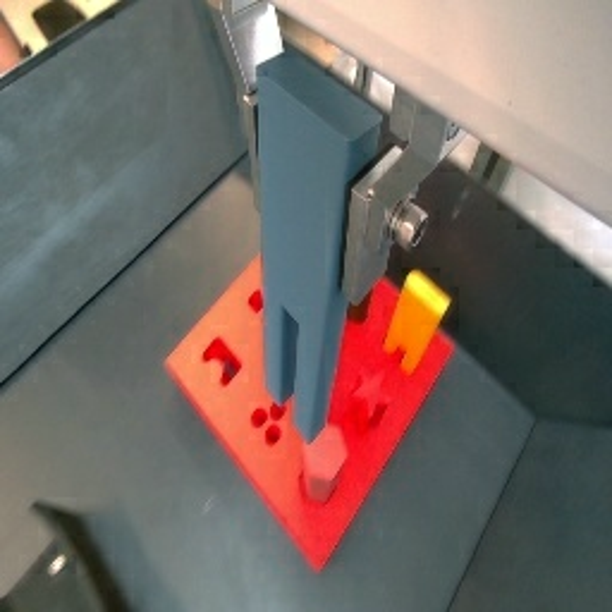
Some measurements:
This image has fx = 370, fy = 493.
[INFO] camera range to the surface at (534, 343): 399 mm
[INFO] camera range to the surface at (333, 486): 307 mm
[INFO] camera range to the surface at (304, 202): 125 mm
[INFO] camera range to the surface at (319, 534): 347 mm
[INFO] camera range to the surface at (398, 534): 392 mm
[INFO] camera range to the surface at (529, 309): 389 mm
